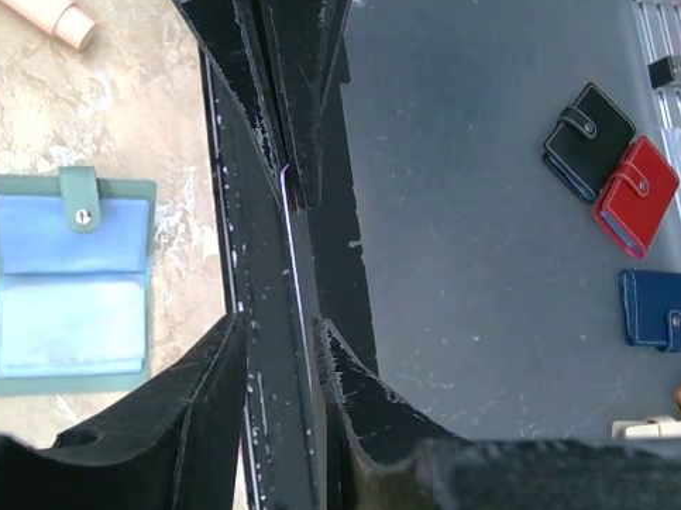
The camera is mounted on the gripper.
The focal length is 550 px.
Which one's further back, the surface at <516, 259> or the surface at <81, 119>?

The surface at <516, 259>

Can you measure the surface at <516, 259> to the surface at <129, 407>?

48.8 cm

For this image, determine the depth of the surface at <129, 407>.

8.4 cm

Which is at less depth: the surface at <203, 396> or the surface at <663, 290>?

The surface at <203, 396>

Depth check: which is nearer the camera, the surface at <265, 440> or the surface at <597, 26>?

The surface at <265, 440>

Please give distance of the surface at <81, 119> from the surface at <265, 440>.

28.2 cm

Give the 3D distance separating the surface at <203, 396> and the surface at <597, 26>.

67.8 cm

